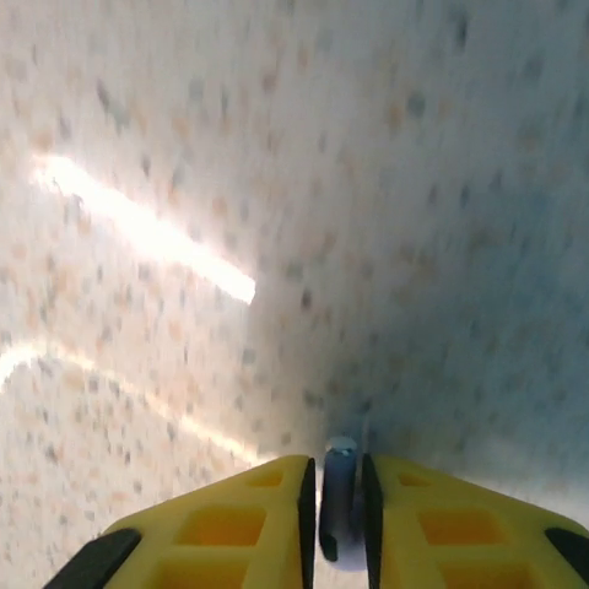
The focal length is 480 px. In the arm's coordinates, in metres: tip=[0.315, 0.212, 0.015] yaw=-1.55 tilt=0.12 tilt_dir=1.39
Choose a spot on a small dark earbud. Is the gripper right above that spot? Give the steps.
Small dark earbud: at (341, 480)
Going straight down, the gripper lands at: (339, 477)
Error right in the image ≈ 0.001 m
Error up in the image ≈ 0.006 m
Image right, in the arm's axes = (cos(yaw), sin(yaw)) = (cos(-1.55), sin(-1.55)) = (0.021, -1.000)
Image up, in the arm's axes = (-sin(yaw), cos(yaw)) = (1.000, 0.021)
Move = error right × image right + error up × image up = 0.001 × (0.021, -1.000) + 0.006 × (1.000, 0.021) = (0.006, -0.001) m
New position = tip + move = (0.315, 0.212) + (0.006, -0.001) = (0.321, 0.211) m
Distance to move = √(0.006² + (-0.001)²) = 0.006 m
Lined up (within 0.02 m)? 0.006 < 0.02, so yes
